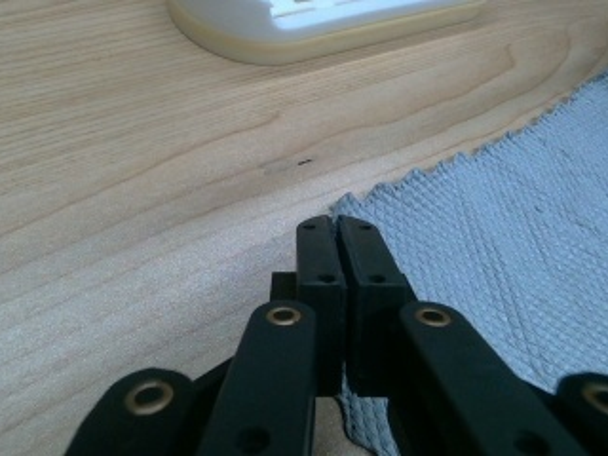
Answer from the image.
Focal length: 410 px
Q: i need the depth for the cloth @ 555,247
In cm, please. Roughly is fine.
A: 14cm.
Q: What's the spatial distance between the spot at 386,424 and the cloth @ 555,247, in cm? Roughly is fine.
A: 9cm.
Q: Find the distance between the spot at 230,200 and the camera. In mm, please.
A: 121mm.
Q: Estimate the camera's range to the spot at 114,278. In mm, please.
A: 101mm.
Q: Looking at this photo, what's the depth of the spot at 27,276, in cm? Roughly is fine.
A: 10cm.
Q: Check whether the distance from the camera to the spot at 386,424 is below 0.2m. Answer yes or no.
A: Yes.
